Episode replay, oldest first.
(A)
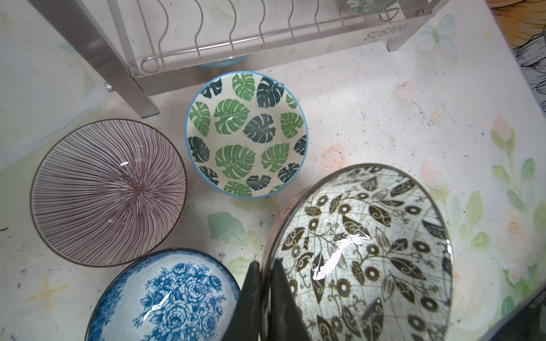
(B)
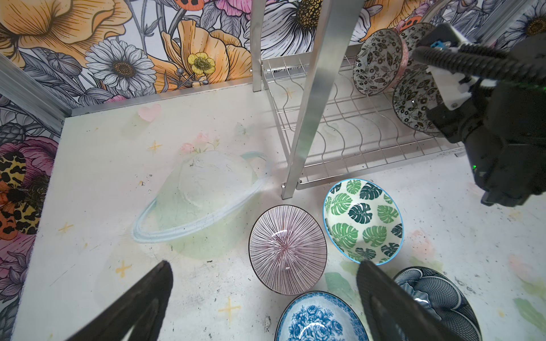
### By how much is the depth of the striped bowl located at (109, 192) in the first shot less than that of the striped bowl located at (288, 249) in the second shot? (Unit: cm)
12.5 cm

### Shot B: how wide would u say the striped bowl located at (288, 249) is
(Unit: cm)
11.4 cm

